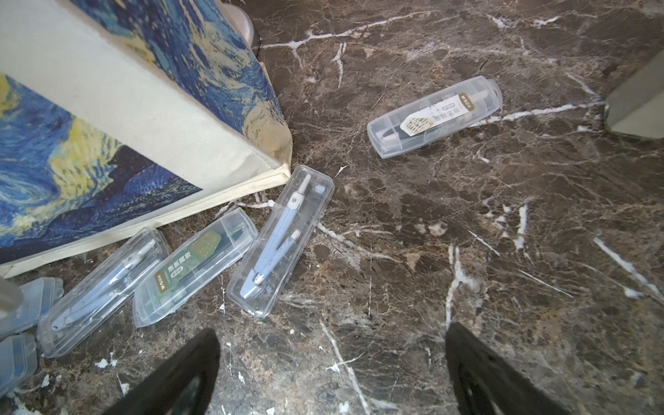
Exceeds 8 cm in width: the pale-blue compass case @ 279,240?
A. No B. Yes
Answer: A.
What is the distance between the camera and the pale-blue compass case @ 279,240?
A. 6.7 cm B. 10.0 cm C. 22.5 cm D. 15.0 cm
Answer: C.
